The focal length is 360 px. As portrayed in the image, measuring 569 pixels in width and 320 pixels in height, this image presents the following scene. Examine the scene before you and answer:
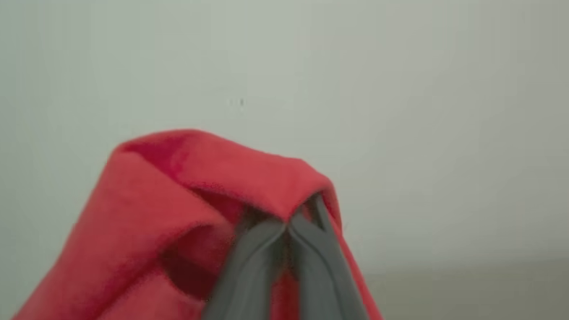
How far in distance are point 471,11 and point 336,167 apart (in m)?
0.34

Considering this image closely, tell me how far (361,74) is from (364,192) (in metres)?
0.21

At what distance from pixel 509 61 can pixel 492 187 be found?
227 millimetres

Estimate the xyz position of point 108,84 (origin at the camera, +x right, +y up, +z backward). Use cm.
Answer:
(-28.1, 12.0, -56.2)

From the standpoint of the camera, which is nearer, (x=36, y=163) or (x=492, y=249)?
(x=36, y=163)

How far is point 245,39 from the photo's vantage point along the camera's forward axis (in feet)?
1.83

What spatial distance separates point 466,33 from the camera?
572 millimetres

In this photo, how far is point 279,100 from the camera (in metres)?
0.58

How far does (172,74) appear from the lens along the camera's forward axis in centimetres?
56.3

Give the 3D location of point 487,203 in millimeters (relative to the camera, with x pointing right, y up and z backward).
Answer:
(377, -80, -648)

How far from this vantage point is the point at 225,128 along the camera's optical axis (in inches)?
23.02

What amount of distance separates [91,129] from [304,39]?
374 mm

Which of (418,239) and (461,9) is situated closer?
(461,9)

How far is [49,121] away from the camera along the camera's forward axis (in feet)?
1.87

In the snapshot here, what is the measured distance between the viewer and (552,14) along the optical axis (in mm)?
569

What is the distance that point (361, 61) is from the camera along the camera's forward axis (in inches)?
22.64
